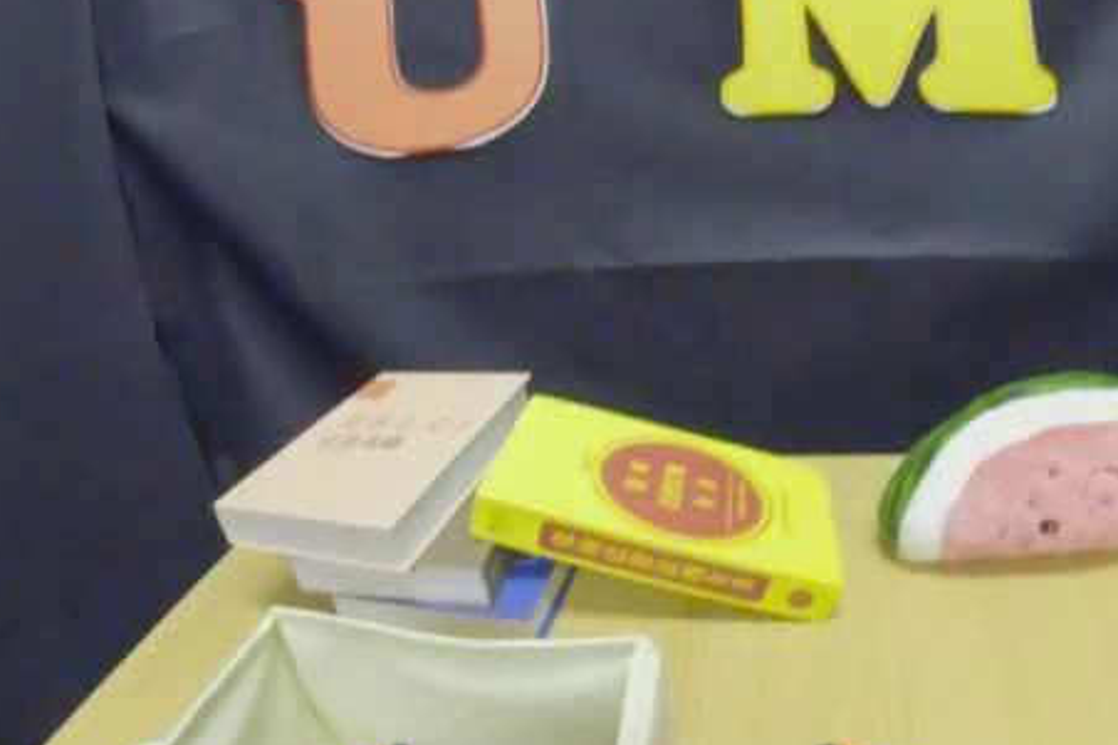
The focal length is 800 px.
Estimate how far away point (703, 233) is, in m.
0.839
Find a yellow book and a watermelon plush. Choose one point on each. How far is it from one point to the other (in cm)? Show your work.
Yellow book: pixel (629, 496), depth: about 58.4 cm
Watermelon plush: pixel (1079, 466), depth: about 54.2 cm
Gap in the image plane: about 34.4 cm
Depth gap = 58.4 - 54.2 = 4.2 cm
Distance = sqrt(gap in the image plane^2 + depth gap^2) = sqrt(34.4^2 + 4.2^2) = 34.7 cm
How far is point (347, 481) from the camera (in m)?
0.588
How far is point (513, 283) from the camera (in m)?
0.897
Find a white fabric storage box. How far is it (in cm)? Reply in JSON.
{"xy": [542, 714], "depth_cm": 32.6}
